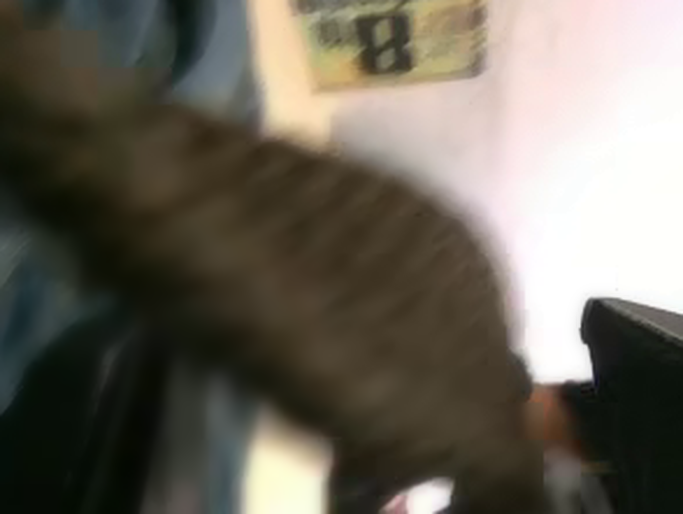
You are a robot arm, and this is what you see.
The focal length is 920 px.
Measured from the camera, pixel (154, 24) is 0.29 m away.
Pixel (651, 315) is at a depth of 0.08 m.
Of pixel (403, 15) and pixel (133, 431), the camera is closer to pixel (133, 431).
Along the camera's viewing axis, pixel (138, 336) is 0.07 m out.
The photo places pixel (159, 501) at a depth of 0.07 m.
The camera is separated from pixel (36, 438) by 0.06 m.
